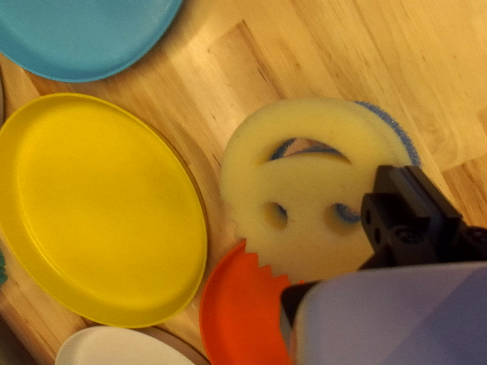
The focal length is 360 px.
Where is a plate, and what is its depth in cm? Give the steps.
Location: (99, 208)
Endpoints: (20, 108), (178, 311)
Span in the image = √((178 - 20)² + (311 - 108)²) = 257 px
True span ≈ 24.5 cm
Distance = focal length × true span / span in the image = 360 × 24.5 / 257 = 34.3 cm
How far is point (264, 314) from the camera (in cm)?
35.3
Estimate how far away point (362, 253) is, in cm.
17.5
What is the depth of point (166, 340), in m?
0.38
